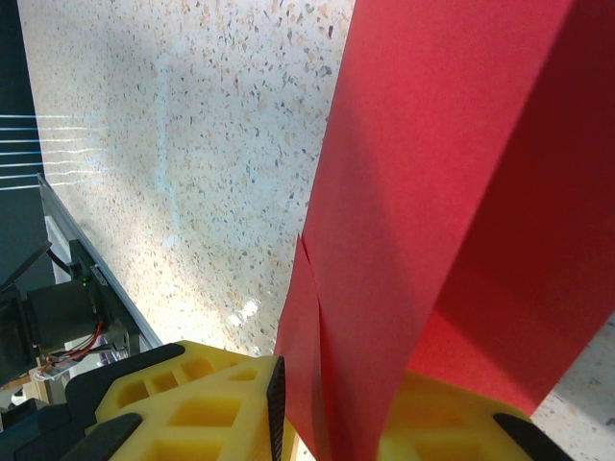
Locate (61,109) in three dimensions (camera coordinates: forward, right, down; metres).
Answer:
(0.407, -0.270, -0.137)

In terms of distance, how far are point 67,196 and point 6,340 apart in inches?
8.04

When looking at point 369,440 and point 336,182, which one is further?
point 336,182

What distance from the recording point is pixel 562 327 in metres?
0.084

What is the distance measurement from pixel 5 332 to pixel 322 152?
1.175 ft

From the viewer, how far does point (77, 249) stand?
1.497ft

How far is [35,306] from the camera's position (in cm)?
36.0

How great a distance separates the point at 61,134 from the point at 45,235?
0.995 feet

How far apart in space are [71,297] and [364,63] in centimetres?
40.0

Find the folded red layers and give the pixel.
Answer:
(431, 193)

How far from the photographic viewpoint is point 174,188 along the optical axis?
230mm

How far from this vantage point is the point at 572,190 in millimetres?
73

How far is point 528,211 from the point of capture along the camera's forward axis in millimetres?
79

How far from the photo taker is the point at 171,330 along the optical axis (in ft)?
0.932

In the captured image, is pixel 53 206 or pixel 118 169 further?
pixel 53 206

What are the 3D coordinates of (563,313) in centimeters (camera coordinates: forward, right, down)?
(8.2, 5.6, 1.8)

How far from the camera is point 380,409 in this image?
0.207ft
